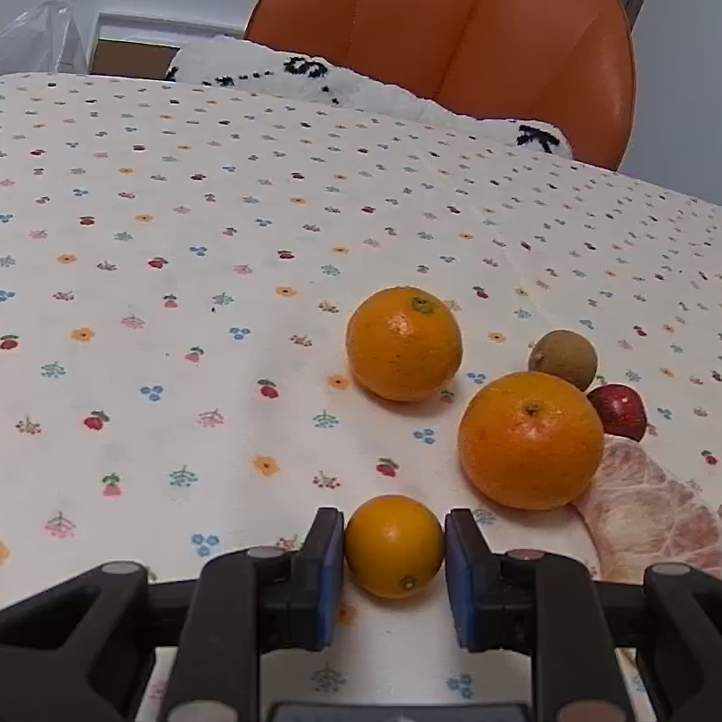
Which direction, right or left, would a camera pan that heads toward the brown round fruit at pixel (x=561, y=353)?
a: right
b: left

a

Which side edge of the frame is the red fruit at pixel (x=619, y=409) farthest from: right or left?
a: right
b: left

b

